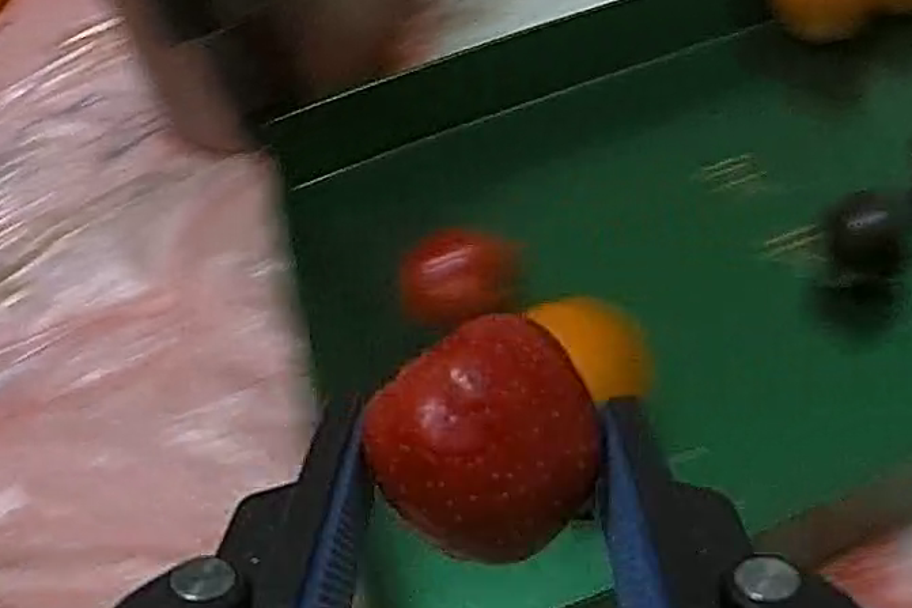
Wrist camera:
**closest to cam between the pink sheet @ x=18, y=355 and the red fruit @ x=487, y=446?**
Of the red fruit @ x=487, y=446 and the pink sheet, the one nearer the lens is the red fruit.

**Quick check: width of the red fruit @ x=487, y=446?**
To fit around the red fruit @ x=487, y=446, the fingers should spread 2.9 centimeters.

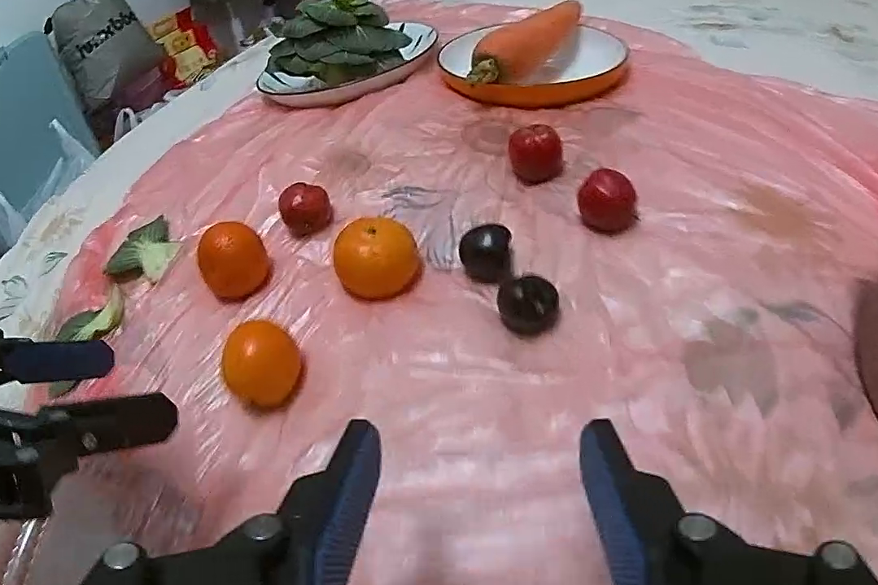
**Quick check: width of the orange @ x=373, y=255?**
To fit around the orange @ x=373, y=255, the fingers should spread 4.4 centimeters.

